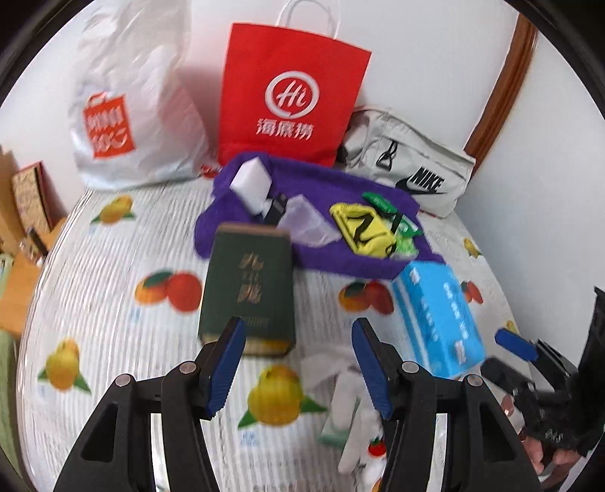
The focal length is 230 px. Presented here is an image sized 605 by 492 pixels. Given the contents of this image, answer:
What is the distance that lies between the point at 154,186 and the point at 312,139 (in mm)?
289

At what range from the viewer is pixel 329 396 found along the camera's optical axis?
208mm

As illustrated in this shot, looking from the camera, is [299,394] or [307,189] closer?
[299,394]

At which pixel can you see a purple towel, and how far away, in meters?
(333, 260), 0.286 meters

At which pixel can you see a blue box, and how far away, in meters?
[438,314], 0.234 meters

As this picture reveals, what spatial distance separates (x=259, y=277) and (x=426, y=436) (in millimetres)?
176

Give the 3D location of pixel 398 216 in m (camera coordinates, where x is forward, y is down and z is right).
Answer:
(0.325, -0.070, 0.151)

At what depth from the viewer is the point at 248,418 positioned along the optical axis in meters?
0.18

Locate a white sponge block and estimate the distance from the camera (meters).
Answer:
(251, 186), 0.303 meters

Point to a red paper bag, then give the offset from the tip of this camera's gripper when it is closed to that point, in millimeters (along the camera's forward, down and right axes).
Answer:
(291, 94), offset (172, -304, -12)

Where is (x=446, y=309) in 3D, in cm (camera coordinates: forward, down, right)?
(23.8, 5.7, 18.0)

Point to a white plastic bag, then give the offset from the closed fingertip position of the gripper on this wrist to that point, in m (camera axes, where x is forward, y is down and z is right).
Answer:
(125,117), offset (0.060, -0.222, -0.223)

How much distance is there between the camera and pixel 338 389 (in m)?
0.21

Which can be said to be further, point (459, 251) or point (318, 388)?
point (459, 251)

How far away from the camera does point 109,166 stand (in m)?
0.24

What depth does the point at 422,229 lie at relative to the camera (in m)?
0.38

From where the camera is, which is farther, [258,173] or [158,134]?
[258,173]

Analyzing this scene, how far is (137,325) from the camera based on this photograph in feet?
0.65

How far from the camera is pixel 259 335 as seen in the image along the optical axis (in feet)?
0.56

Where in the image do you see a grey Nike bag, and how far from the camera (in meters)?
(411, 170), 0.405 meters

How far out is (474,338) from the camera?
220 millimetres

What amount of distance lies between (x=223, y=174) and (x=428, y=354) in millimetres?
378

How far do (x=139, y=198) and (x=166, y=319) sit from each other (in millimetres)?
219
